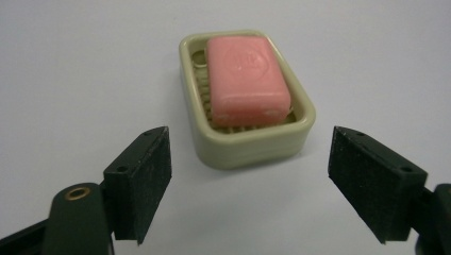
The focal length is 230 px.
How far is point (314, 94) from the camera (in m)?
0.217
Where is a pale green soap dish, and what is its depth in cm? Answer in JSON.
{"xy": [231, 147], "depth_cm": 14.6}
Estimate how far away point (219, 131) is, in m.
0.163
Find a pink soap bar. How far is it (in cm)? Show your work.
Pixel: (249, 92)
Edge pixels: (210, 83), (282, 77)
Apparent span = √((282 - 210)² + (83 - 77)²) = 72 px
Physical span ≈ 5.0 cm
Depth = focal length × physical span / apparent span = 230 × 5.0 / 72 = 16.0 cm
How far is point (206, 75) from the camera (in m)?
0.201
